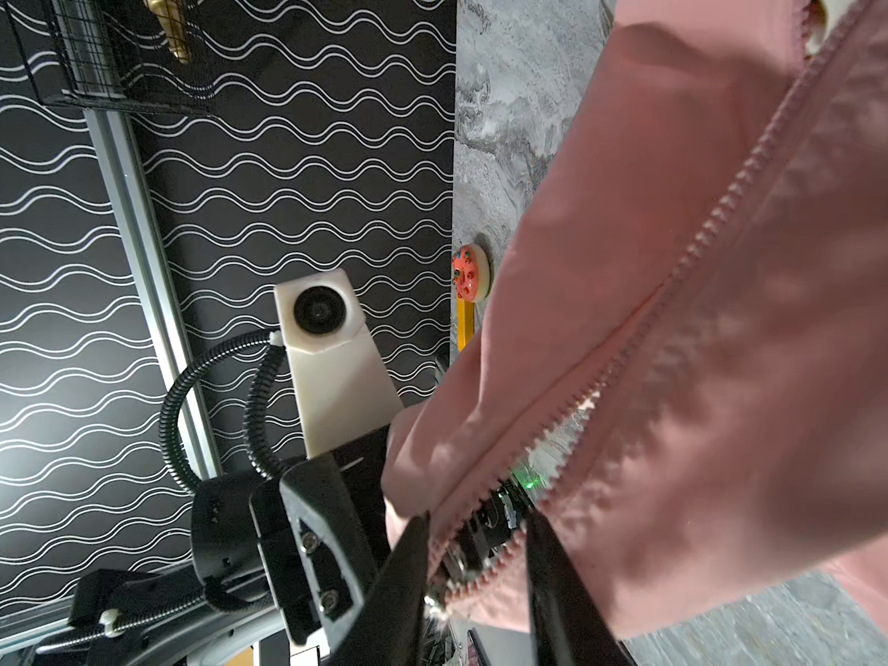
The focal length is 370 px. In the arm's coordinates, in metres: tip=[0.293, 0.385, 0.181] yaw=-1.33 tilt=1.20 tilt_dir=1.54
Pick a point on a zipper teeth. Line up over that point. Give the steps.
Zipper teeth: pixel (815, 67)
Spot straight below the gripper: (576, 502)
Offset right in the image ≈ 0.009 m
Offset up in the image ≈ 0.111 m
Image right, in the arm's axes = (cos(yaw), sin(yaw)) = (cos(-1.33), sin(-1.33)) = (0.238, -0.971)
Image up, in the arm's axes = (-sin(yaw), cos(yaw)) = (0.971, 0.238)
Move = offset right · image right + offset up · image up = 0.009 · (0.238, -0.971) + 0.111 · (0.971, 0.238) = (0.110, 0.018) m
Target = tip + move = (0.293, 0.385) + (0.110, 0.018) = (0.403, 0.403) m
Length of the move = √(0.110² + 0.018²) = 0.111 m
Lined up before moving (within 0.02 m)? 0.111 ≥ 0.02, so no
